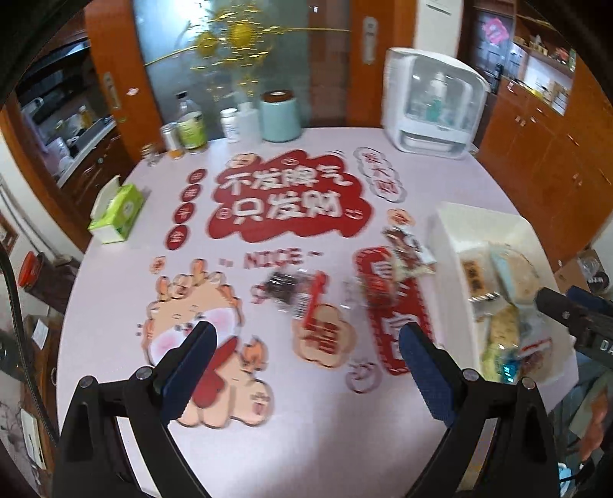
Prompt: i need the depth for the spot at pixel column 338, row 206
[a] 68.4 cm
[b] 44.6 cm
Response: b

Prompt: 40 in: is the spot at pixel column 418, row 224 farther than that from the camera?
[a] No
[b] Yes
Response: a

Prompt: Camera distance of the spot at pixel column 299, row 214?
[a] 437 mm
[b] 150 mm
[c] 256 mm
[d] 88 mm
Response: a

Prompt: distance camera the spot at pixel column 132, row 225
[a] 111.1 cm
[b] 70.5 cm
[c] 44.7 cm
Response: c

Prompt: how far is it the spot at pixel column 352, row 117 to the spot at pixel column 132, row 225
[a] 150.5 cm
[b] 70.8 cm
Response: b

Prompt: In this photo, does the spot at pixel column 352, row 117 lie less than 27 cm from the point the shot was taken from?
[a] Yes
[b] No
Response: b

